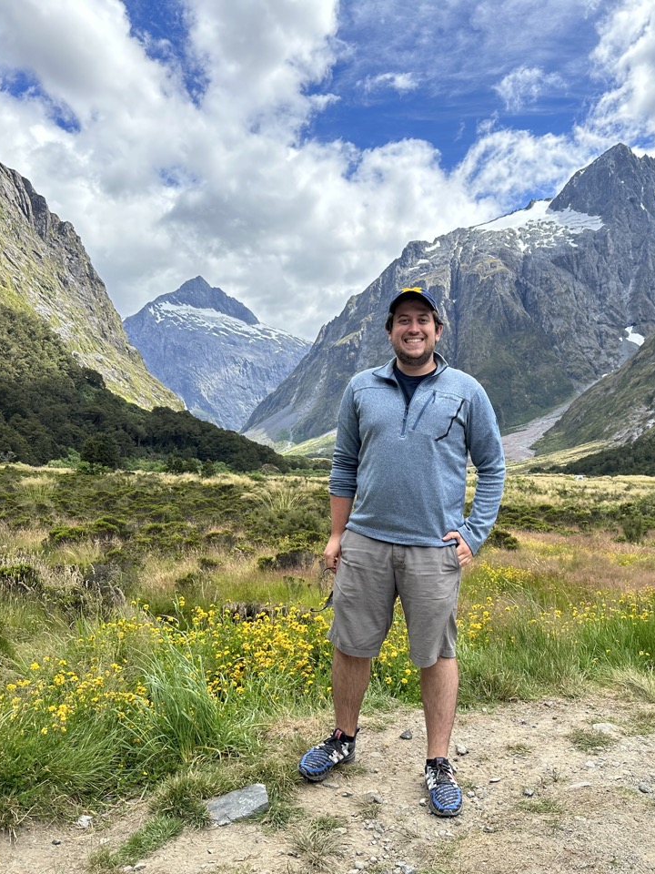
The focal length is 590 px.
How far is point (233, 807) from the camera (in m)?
2.920
